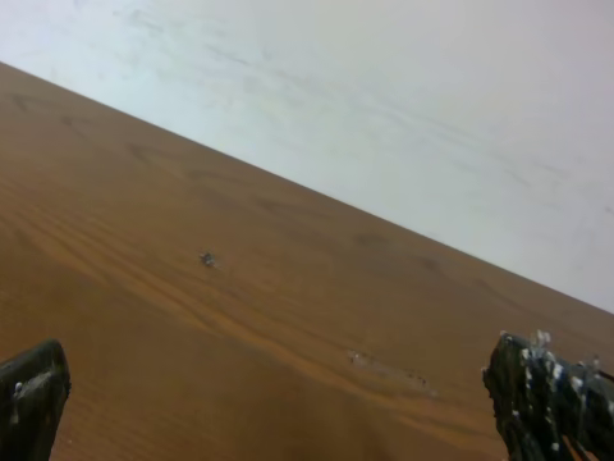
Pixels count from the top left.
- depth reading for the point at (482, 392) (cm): 38
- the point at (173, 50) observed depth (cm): 59
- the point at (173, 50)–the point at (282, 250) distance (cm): 35
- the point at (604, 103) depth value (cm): 51
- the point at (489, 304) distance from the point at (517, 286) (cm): 9
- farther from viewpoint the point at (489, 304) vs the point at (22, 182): point at (489, 304)
